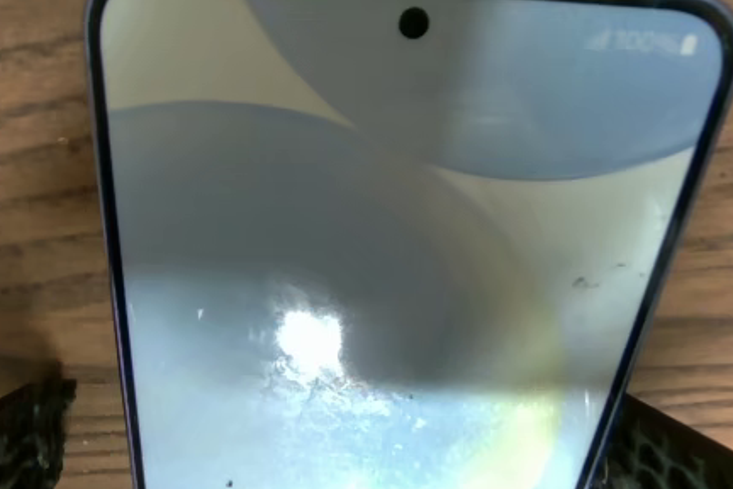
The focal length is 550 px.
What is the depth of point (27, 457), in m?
0.084
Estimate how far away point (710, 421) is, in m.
0.096
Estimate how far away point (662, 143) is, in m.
0.071
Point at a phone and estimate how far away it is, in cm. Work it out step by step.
Pixel: (404, 143)
Edges: (107, 239), (676, 239)
Apparent size = 676 - 107 = 569 px
Physical size ≈ 8.0 cm
Distance from the camera = focal length × physical size / apparent size = 550 × 8.0 / 569 = 7.7 cm
